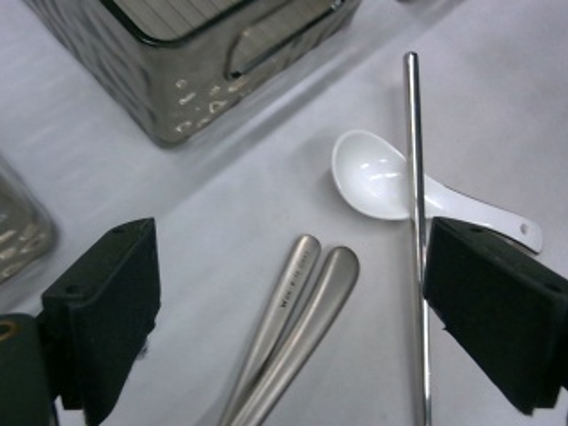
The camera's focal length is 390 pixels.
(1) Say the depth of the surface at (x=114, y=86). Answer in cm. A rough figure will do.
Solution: Depth: 17 cm.
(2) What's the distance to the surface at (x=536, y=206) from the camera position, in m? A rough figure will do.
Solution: Maybe 0.23 m.
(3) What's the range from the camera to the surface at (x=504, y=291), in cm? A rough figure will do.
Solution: Maybe 8 cm.
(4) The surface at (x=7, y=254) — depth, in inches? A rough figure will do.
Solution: Depth: 5 in.
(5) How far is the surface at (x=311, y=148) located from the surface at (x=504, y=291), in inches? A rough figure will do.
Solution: It comes to 6 in.
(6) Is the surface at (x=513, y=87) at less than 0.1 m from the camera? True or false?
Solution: False.
